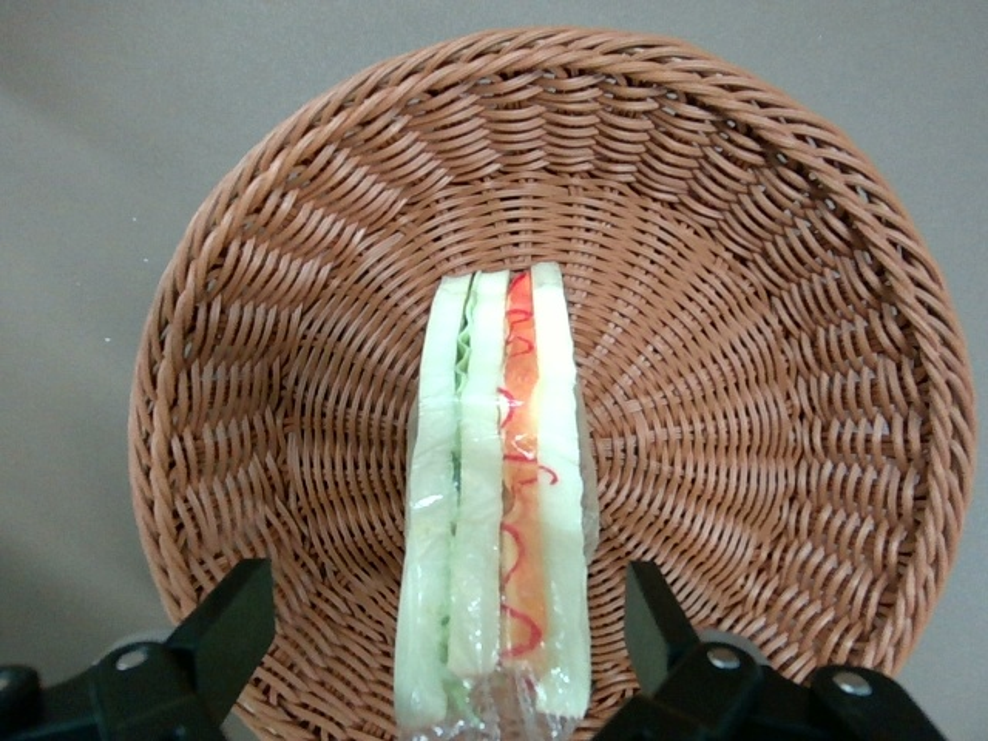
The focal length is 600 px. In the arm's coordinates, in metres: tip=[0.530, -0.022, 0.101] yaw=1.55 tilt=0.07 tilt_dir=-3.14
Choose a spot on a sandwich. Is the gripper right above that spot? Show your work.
Sandwich: at (497, 510)
Going straight down, the gripper lands at: (453, 570)
Offset right in the picture: about 0.012 m
Offset up in the picture: about 0.017 m
Picture right, in the arm's axes = (cos(yaw), sin(yaw)) = (cos(1.55), sin(1.55)) = (0.021, 1.000)
Picture up, in the arm's axes = (-sin(yaw), cos(yaw)) = (-1.000, 0.021)
Move = offset right * picture right + offset up * picture up = 0.012 * (0.021, 1.000) + 0.017 * (-1.000, 0.021) = (-0.017, 0.012) m
New position = tip + move = (0.530, -0.022) + (-0.017, 0.012) = (0.513, -0.010) m
Distance to move = sqrt((-0.017)^2 + 0.012^2) = 0.021 m
Lined up (within 0.02 m)? 0.021 >= 0.02, so no
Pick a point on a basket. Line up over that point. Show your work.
Basket: at (772, 263)
Going straight down, the gripper lands at: (453, 570)
Offset right in the picture: about 0.119 m
Offset up in the picture: about 0.088 m
Picture right, in the arm's axes = (cos(yaw), sin(yaw)) = (cos(1.55), sin(1.55)) = (0.021, 1.000)
Picture up, in the arm's axes = (-sin(yaw), cos(yaw)) = (-1.000, 0.021)
Move = offset right * picture right + offset up * picture up = 0.119 * (0.021, 1.000) + 0.088 * (-1.000, 0.021) = (-0.086, 0.121) m
New position = tip + move = (0.530, -0.022) + (-0.086, 0.121) = (0.444, 0.099) m
Distance to move = sqrt((-0.086)^2 + 0.121^2) = 0.148 m
Already lined up (within 0.02 m)? 0.148 >= 0.02, so no
